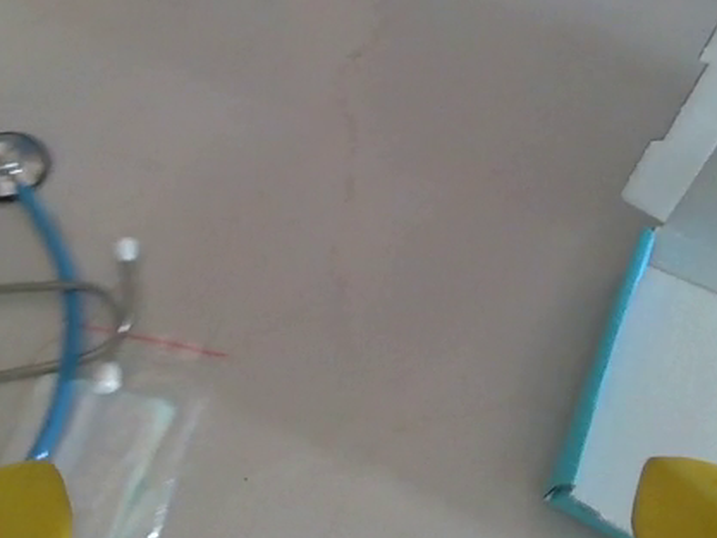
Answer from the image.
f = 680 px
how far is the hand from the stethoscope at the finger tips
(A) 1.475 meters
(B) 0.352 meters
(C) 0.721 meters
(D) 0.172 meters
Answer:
(B)
